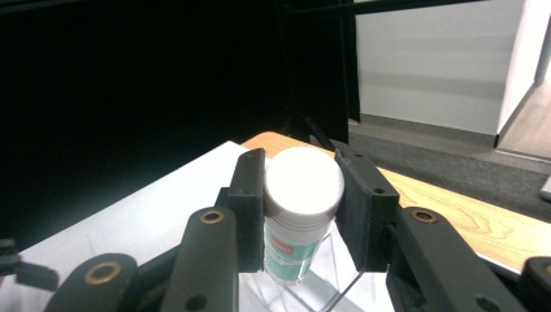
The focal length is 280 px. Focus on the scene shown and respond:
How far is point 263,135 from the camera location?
0.643m

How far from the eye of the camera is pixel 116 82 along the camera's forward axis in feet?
2.872

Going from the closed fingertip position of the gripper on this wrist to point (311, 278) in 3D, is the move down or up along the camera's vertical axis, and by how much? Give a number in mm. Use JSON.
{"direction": "down", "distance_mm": 113}

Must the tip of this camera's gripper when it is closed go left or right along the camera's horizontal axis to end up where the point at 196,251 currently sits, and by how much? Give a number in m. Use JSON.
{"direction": "left", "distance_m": 0.025}

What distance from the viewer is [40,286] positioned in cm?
28.7

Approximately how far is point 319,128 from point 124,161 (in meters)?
0.952

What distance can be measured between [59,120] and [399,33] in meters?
1.600

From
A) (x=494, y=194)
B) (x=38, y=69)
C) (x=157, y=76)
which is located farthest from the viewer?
(x=494, y=194)

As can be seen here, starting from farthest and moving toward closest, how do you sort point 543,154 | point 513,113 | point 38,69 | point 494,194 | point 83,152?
point 513,113 → point 543,154 → point 494,194 → point 83,152 → point 38,69

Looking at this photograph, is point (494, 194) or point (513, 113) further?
point (513, 113)

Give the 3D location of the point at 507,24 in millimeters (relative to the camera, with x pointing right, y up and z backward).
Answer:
(995, 567, -1197)

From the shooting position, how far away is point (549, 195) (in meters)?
1.124

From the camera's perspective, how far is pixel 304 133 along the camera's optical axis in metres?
1.557

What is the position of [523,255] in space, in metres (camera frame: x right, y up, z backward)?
(0.247, -0.098, -0.278)

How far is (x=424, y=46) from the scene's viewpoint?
147.3 cm

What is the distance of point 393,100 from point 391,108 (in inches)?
2.23

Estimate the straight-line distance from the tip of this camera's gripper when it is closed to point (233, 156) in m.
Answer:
0.441

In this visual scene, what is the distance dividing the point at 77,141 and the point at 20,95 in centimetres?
17.4

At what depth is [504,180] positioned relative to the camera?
1.282 metres

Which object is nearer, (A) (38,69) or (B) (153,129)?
(A) (38,69)

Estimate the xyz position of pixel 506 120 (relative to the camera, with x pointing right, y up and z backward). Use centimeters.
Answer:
(121.9, 19.2, -147.1)

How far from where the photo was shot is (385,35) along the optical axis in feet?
5.253

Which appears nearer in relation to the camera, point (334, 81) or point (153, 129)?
point (153, 129)

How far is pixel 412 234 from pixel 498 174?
162.2 centimetres

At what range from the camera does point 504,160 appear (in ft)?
4.551

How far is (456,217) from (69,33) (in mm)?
985

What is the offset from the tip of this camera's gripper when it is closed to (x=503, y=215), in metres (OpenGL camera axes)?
(0.256, -0.059, -0.211)
